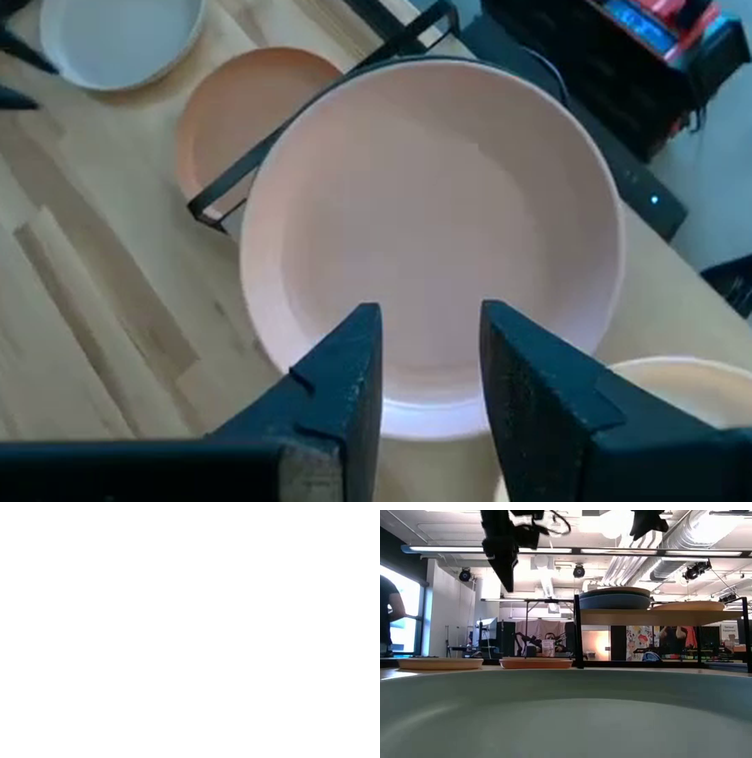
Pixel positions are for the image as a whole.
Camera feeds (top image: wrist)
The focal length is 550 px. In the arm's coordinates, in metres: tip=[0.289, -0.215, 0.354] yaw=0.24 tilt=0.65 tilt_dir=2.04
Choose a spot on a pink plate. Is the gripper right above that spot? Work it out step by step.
Pink plate: pixel (430, 241)
Spot straight below the gripper: (470, 368)
Offset right in the image ~ -0.015 m
Offset up in the image ~ 0.063 m
Image right, in the arm's axes = (cos(yaw), sin(yaw)) = (cos(0.24), sin(0.24)) = (0.971, 0.238)
Image up, in the arm's axes = (-sin(yaw), cos(yaw)) = (-0.238, 0.971)
Move = offset right * image right + offset up * image up = -0.015 * (0.971, 0.238) + 0.063 * (-0.238, 0.971) = (-0.030, 0.058) m
Target = tip + move = (0.289, -0.215) + (-0.030, 0.058) = (0.259, -0.157) m
Distance to move = sqrt((-0.030)**2 + 0.058**2) = 0.065 m
Lined up (within 0.02 m)? 0.065 >= 0.02, so no
